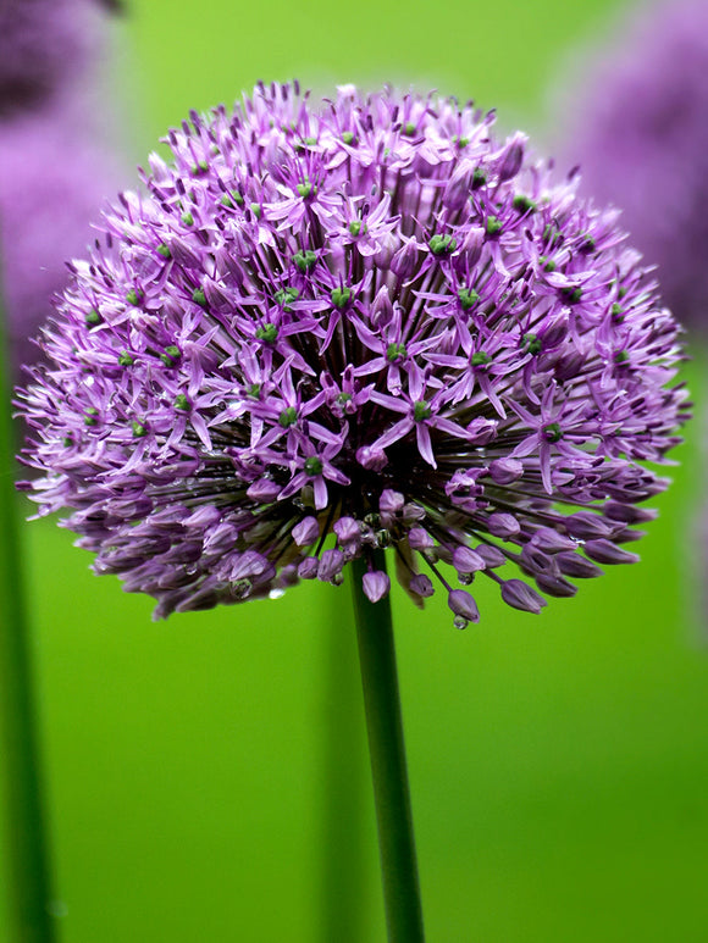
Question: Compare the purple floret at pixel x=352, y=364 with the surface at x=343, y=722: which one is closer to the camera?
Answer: The purple floret at pixel x=352, y=364

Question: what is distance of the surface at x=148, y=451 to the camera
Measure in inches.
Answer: 9 inches

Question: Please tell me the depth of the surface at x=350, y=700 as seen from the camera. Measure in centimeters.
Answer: 31 centimeters

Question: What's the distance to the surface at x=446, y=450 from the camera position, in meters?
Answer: 0.25 meters

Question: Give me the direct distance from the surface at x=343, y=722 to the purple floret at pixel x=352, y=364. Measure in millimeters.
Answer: 101 millimeters

